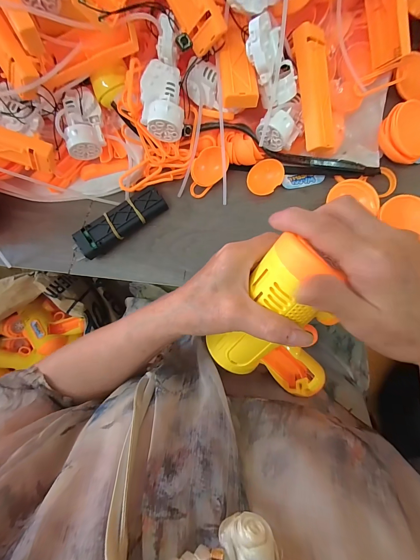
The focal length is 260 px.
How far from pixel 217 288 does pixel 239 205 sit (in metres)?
0.152

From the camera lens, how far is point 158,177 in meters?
0.301

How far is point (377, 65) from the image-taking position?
283 millimetres

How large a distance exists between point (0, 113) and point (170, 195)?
0.629 ft

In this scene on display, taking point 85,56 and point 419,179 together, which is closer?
point 85,56

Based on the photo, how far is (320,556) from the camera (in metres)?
0.134

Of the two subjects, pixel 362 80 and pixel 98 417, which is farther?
pixel 362 80

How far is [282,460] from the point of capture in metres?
0.175

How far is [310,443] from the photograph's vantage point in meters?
0.185

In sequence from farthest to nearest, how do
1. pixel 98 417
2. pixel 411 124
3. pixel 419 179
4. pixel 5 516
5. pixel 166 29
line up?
pixel 419 179
pixel 411 124
pixel 166 29
pixel 98 417
pixel 5 516

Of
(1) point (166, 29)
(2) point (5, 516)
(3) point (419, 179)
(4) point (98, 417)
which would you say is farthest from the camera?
(3) point (419, 179)

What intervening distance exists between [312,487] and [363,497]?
0.104ft

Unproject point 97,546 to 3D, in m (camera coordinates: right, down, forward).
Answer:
(-0.053, 0.126, 0.123)

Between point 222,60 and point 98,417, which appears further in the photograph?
point 222,60

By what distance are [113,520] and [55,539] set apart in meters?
0.032

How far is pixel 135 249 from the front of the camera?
30.9cm

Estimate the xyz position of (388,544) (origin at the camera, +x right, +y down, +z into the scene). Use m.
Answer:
(0.096, 0.142, 0.140)

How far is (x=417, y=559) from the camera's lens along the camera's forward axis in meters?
0.140

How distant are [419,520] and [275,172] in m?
0.308

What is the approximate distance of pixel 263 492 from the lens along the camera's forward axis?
0.528ft

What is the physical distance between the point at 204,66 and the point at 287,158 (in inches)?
5.03

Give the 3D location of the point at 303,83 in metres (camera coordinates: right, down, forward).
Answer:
(0.092, -0.194, 0.257)

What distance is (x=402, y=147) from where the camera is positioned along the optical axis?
0.268 metres
